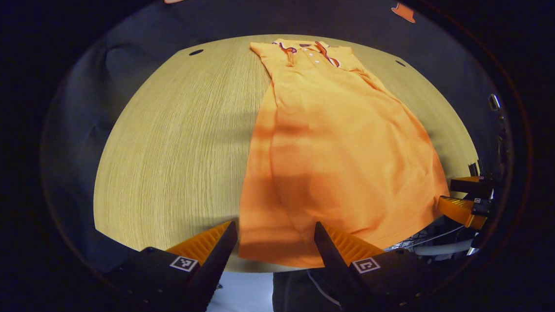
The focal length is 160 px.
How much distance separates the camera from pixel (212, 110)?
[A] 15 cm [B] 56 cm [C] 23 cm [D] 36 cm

[C]

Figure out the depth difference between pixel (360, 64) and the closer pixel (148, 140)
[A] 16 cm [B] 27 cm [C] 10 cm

[C]

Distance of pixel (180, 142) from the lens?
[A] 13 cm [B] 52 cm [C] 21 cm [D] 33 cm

[C]

